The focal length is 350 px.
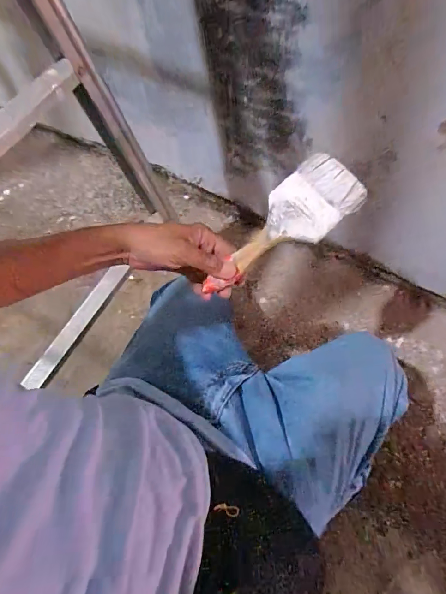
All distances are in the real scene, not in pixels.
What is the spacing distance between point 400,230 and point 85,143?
0.898m

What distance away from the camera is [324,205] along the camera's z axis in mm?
381

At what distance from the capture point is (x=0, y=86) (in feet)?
3.242

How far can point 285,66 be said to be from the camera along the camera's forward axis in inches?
21.89

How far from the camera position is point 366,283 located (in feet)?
2.796

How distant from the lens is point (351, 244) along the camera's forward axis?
2.660 ft

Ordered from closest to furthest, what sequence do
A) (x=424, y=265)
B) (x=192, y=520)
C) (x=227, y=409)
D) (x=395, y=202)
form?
(x=192, y=520) < (x=227, y=409) < (x=395, y=202) < (x=424, y=265)

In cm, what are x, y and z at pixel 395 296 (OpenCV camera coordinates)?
(41.3, -0.2, 84.7)

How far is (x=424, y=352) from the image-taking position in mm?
816

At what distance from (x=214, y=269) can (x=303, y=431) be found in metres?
0.245

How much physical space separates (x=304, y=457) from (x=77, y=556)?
0.291m

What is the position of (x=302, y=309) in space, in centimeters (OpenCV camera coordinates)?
(19.3, 3.0, 85.9)

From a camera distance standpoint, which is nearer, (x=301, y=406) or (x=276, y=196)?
(x=276, y=196)

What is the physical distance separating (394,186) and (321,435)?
464 mm

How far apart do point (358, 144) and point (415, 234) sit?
0.732ft

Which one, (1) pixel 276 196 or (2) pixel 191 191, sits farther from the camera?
(2) pixel 191 191

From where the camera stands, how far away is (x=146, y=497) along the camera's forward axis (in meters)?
0.279

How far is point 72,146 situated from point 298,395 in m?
0.973

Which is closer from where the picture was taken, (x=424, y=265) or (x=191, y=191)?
(x=424, y=265)

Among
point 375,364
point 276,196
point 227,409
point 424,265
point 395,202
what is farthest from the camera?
point 424,265

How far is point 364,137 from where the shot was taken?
2.062 feet

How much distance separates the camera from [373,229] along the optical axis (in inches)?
29.63

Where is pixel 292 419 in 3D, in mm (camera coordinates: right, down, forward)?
(91, 159, 460)
